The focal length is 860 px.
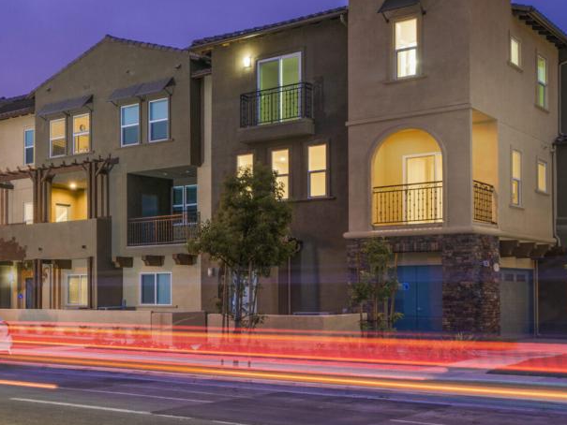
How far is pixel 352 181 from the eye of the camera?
83.7ft

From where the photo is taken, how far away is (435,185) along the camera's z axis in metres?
24.8

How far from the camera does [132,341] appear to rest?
24.6m

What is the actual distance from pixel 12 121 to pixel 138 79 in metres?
7.57

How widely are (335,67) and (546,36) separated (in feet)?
24.6

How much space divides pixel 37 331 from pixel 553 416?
18.2m

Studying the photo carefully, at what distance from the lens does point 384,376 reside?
17.4m

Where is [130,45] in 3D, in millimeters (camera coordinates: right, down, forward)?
(-5783, -6348, 32293)

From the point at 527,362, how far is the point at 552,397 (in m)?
4.96

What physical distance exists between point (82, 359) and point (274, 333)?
5.04m

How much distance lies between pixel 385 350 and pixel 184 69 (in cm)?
1389

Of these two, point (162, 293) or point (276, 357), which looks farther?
point (162, 293)

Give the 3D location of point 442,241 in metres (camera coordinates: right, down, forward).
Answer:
(4.31, 0.78, 24.11)

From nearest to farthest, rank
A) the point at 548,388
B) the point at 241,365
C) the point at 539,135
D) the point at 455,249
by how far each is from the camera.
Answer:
the point at 548,388
the point at 241,365
the point at 455,249
the point at 539,135

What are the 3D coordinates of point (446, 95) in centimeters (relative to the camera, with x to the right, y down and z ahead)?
(442, -322, 2416)

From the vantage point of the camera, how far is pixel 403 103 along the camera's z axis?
24.8m

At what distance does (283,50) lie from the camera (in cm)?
2787

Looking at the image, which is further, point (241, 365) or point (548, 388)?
point (241, 365)

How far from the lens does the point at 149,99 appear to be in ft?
103

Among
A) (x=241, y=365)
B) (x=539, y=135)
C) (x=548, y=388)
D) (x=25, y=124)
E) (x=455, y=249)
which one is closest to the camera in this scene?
(x=548, y=388)

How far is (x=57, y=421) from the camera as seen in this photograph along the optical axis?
467 inches

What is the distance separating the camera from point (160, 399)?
14.8 metres
